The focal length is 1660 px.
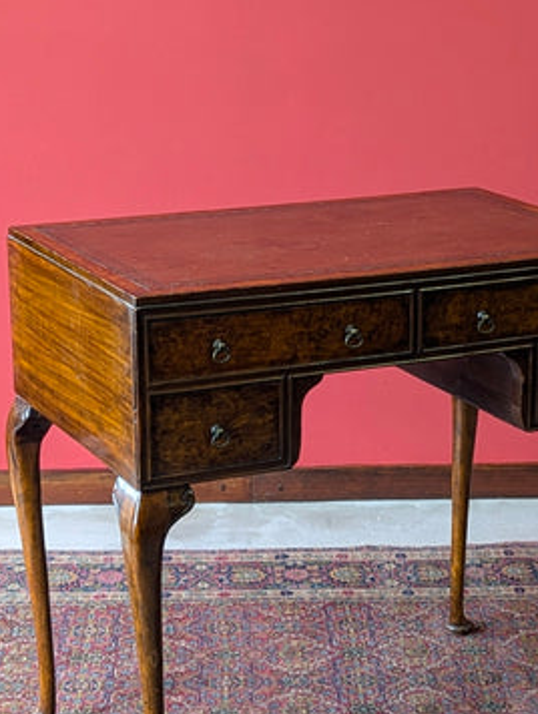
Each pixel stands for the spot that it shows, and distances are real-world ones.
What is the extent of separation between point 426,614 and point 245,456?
45.0 inches

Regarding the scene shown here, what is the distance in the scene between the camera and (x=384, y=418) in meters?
4.17

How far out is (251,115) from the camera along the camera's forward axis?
13.1 ft

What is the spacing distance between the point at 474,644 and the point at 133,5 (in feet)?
5.56

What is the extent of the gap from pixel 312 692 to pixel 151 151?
1474mm

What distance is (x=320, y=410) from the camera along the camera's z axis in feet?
13.7

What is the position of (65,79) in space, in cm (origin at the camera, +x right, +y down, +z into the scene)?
(-48, -65, 396)

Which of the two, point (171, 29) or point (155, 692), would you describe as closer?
point (155, 692)

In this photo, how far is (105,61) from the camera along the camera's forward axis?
3.95m

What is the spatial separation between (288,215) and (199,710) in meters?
0.94

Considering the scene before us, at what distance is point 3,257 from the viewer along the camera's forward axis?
4023mm

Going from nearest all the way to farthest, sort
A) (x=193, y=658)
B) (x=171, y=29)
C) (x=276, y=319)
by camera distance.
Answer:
(x=276, y=319) < (x=193, y=658) < (x=171, y=29)

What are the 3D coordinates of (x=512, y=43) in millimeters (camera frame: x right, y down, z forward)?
(584, -751, 3983)

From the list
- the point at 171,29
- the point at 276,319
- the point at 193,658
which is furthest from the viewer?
the point at 171,29

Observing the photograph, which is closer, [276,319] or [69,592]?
[276,319]

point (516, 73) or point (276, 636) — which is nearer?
point (276, 636)

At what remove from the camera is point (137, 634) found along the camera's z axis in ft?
8.13

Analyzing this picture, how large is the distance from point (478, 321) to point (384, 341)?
17 centimetres

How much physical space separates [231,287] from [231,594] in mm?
1342

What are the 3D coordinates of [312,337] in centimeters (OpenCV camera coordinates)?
(6, -3, 246)

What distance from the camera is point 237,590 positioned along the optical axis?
3590mm

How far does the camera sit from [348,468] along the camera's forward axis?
13.8 ft

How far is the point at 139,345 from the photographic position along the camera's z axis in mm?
2322
